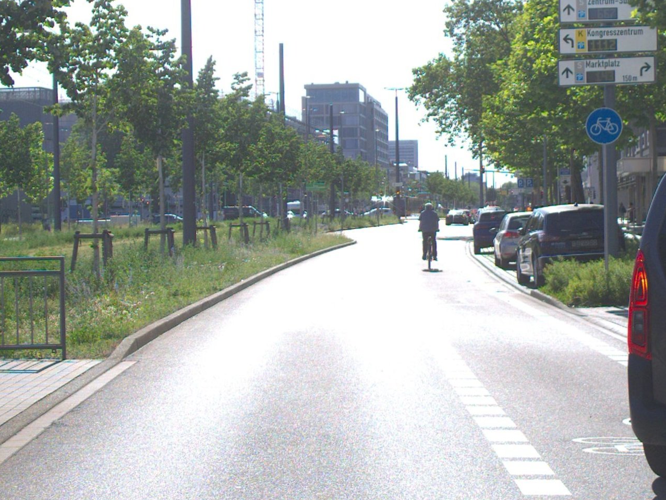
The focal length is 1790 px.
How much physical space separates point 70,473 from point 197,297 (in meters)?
17.4

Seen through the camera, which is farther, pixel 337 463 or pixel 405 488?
pixel 337 463

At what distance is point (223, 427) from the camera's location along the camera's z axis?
11.9 m

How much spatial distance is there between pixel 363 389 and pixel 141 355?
3.56 metres

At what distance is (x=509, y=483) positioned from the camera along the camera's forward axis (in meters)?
9.73

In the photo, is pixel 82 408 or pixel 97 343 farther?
pixel 97 343

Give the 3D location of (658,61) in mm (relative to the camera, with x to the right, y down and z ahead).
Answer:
(5858, -3370, 32115)

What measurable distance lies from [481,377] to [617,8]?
59.4ft

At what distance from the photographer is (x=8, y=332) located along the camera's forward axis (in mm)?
18881

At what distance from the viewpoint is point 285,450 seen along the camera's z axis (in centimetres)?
1085

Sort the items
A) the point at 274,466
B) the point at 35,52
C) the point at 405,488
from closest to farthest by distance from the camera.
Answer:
the point at 405,488 → the point at 274,466 → the point at 35,52

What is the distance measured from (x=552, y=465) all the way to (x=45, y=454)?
2995 mm

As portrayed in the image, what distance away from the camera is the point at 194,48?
39959 millimetres

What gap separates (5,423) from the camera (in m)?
11.9

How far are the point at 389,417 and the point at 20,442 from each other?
2803 millimetres

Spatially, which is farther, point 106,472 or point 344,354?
point 344,354

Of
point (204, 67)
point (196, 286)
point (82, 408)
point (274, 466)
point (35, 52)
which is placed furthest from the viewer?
point (204, 67)

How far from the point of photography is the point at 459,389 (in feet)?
47.8

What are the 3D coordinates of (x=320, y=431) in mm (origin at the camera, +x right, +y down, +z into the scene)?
(-83, 1187, 11810)

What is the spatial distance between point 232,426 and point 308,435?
1.96ft

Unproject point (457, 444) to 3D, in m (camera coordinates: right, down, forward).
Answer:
(0.79, 1.22, 11.35)

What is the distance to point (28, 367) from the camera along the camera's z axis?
627 inches

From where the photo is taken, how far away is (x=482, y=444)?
36.8 ft
